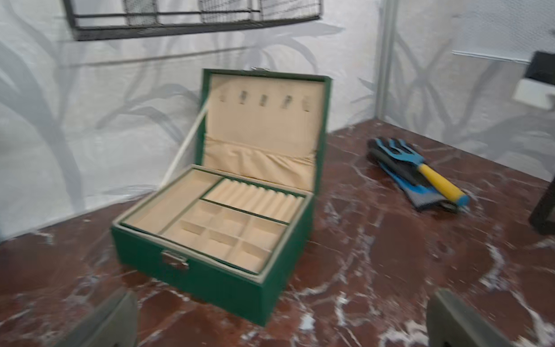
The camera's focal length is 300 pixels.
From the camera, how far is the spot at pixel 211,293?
approx. 37.3cm

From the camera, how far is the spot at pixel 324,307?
approx. 37.5cm

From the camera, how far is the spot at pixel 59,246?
approx. 46.9cm

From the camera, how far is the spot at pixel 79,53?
approx. 47.4cm

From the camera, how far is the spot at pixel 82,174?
approx. 54.9cm

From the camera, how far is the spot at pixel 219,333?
approx. 35.2cm

